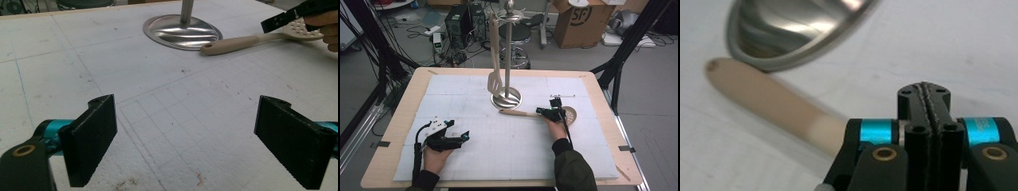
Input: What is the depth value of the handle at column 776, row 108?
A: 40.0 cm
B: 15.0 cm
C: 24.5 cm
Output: B: 15.0 cm
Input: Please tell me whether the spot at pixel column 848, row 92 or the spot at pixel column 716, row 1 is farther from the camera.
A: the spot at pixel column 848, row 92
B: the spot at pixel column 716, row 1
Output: B: the spot at pixel column 716, row 1
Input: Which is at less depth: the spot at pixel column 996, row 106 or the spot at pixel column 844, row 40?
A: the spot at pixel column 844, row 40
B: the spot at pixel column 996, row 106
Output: B: the spot at pixel column 996, row 106
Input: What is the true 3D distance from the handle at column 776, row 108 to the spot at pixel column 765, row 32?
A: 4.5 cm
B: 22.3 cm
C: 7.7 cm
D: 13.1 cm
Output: C: 7.7 cm
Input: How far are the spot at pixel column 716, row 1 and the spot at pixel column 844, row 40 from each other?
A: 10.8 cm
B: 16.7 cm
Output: B: 16.7 cm
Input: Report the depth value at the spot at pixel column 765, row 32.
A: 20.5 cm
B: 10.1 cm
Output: A: 20.5 cm
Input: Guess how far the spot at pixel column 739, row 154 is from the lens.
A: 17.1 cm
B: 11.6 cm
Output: A: 17.1 cm
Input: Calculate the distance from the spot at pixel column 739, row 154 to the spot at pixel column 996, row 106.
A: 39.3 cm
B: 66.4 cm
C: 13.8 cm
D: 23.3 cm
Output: C: 13.8 cm
